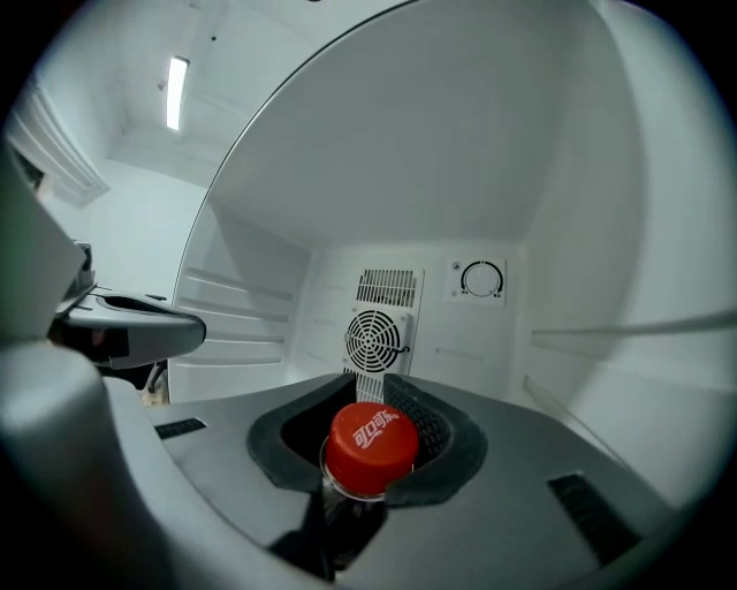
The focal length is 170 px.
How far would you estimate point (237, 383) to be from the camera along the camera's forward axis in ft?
0.732

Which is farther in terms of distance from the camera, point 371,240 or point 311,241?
point 311,241

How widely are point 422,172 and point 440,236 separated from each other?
0.092 meters

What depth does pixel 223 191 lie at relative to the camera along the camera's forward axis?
148 millimetres

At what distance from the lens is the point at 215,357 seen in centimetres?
19.6

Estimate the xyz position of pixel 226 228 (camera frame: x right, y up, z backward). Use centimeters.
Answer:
(-20.4, 8.2, -19.6)

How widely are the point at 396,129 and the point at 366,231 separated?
0.134 metres

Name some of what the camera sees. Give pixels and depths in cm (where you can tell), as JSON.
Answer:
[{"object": "fan grille", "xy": [377, 335], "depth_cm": 21.3}, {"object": "soda bottle", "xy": [372, 449]}, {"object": "round dial", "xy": [483, 279], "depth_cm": 16.5}]

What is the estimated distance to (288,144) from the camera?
95mm

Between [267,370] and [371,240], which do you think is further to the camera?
[267,370]

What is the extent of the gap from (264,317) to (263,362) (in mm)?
82

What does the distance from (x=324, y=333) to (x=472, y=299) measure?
21.8 centimetres

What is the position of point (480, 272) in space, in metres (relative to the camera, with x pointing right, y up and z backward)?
(0.116, 0.016, -0.167)

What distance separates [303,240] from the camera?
0.267 meters

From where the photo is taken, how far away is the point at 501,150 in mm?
72

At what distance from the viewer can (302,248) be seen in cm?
30.0

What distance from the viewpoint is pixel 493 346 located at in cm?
15.0

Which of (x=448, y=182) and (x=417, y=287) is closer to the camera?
(x=448, y=182)
